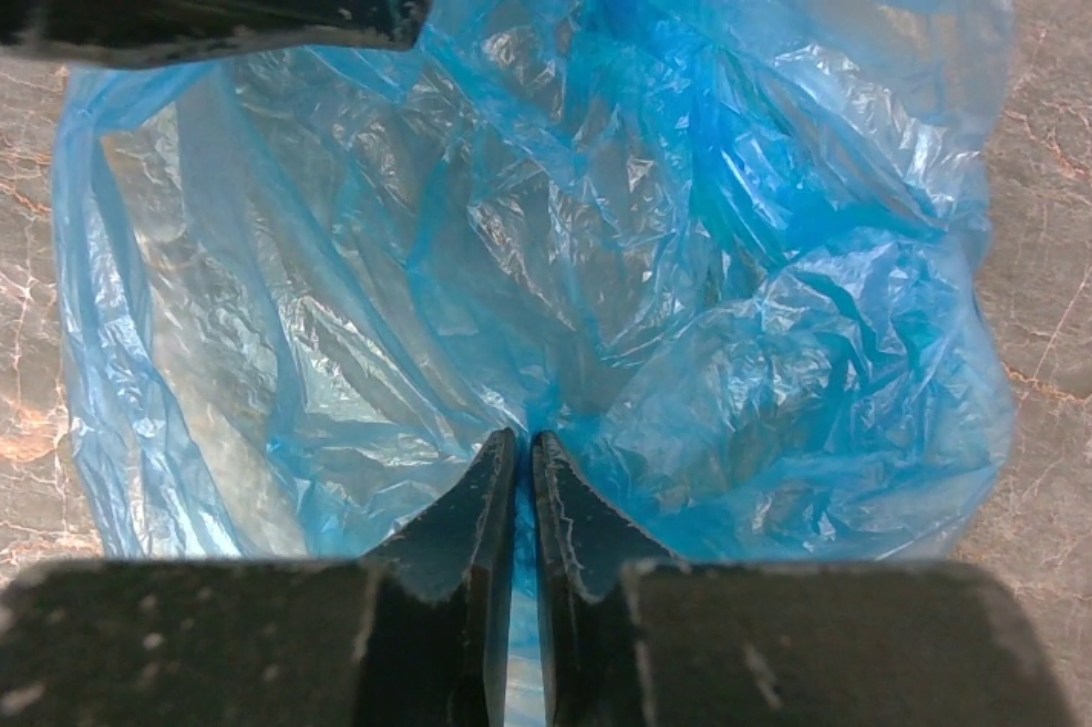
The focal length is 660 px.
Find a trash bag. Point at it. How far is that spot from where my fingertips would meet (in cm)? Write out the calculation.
Where the fingertips would meet: at (522, 444), depth ≈ 15.0 cm
Trash bag: at (602, 222), depth ≈ 17.3 cm
Ahead = object depth - fingertip depth = 17.3 - 15.0 = 2.3 cm
Right of the fingertips ≈ 2.1 cm
Down from the fingertips ≈ -5.5 cm
Total distance = √(ahead² + right² + down²) = √(2.3² + 2.1² + (-5.5)²) = 6.3 cm
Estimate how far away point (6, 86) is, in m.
0.19
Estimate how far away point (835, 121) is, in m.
0.17
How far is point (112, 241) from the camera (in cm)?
18.3
